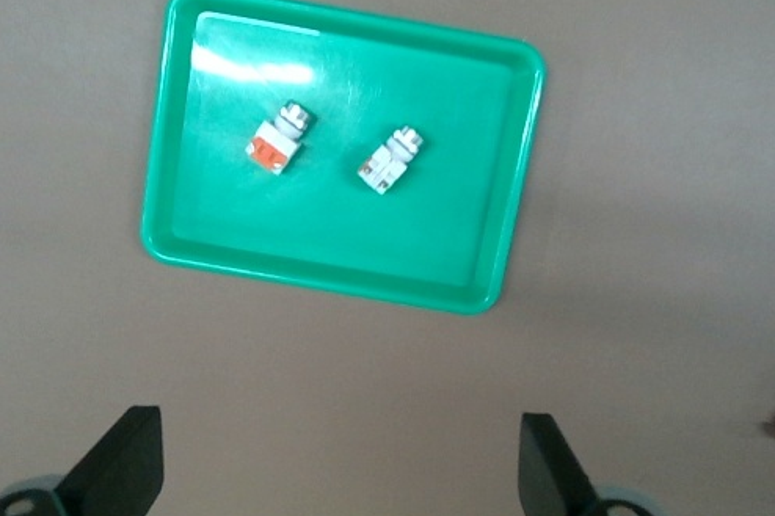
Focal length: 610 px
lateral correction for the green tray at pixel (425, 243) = right
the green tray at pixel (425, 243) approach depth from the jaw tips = 16.7 in
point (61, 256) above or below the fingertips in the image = above
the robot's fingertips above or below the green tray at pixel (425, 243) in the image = below
